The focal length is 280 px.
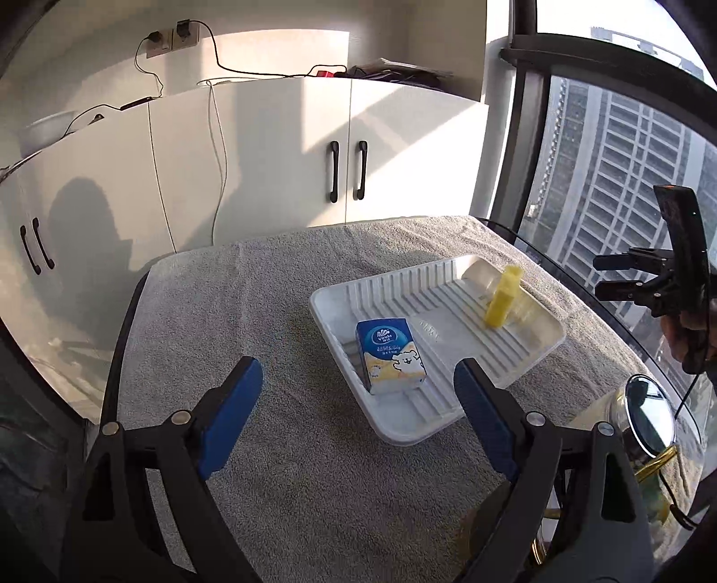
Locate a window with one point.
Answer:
(628, 148)

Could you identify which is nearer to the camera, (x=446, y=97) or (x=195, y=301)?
(x=195, y=301)

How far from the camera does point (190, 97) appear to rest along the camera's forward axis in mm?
331

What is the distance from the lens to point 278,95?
0.398m

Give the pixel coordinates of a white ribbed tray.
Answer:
(457, 406)

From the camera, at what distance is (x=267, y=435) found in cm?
20.2

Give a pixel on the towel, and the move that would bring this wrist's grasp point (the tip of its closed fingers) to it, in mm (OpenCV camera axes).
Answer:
(233, 314), offset (-149, 0, 183)

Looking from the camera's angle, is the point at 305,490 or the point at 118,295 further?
the point at 118,295

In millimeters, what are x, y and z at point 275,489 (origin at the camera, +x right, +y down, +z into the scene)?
(-62, 157, 165)

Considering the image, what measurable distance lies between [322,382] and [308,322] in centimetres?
8.4

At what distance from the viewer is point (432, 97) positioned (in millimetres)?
497

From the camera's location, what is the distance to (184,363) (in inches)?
9.83

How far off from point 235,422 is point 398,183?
610mm

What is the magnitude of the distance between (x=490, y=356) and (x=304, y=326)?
217mm

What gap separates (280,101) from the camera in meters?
0.405

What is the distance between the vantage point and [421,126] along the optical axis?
0.534m

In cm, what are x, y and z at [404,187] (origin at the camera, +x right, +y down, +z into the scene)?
(11.4, -23.2, 61.5)

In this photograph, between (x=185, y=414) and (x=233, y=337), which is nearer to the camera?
(x=185, y=414)

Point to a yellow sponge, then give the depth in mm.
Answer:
[503, 301], 291 mm

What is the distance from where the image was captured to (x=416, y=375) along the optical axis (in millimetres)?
236

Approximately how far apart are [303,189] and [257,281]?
0.818 feet
